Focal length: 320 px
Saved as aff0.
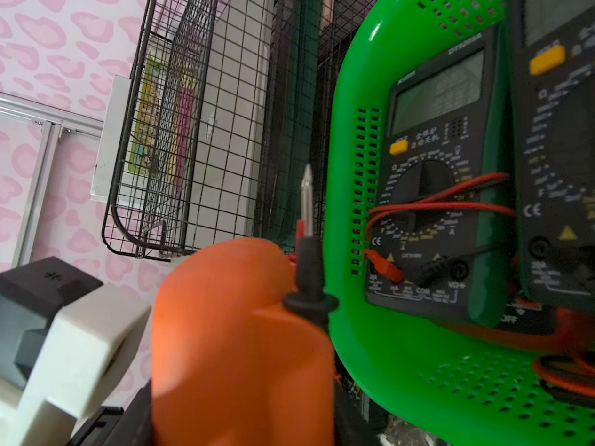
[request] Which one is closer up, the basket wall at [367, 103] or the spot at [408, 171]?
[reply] the spot at [408, 171]
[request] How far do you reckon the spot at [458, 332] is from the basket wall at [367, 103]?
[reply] approx. 0.171 m
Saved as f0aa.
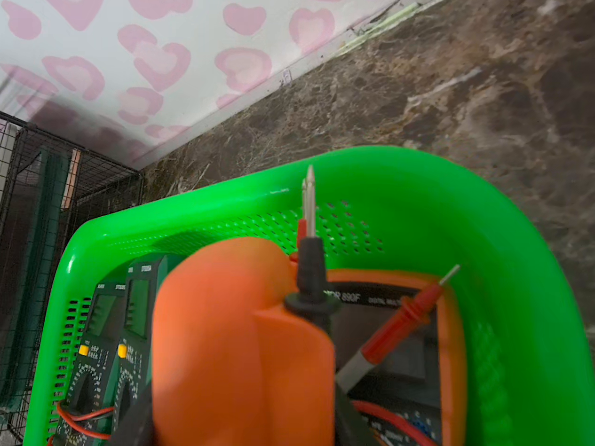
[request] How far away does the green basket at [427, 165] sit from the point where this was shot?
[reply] approx. 0.126 m
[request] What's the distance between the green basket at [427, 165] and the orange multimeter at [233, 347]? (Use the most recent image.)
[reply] approx. 0.095 m
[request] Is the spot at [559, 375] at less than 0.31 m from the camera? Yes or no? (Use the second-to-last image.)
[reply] yes
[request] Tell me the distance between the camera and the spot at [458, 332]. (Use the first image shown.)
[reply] approx. 0.238 m
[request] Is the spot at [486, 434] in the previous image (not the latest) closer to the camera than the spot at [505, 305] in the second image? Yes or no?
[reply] no
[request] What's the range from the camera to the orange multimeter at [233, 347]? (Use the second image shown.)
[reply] approx. 0.066 m
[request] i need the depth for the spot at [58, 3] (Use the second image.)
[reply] approx. 0.231 m
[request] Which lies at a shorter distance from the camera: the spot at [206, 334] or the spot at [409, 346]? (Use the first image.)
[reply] the spot at [206, 334]
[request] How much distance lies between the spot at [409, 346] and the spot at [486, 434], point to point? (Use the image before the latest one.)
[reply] approx. 0.078 m
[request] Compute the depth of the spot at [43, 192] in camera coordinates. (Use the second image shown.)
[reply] approx. 0.317 m
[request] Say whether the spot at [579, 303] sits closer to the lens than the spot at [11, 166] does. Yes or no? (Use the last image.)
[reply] yes
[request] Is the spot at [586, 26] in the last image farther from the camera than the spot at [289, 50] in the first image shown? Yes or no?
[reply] no
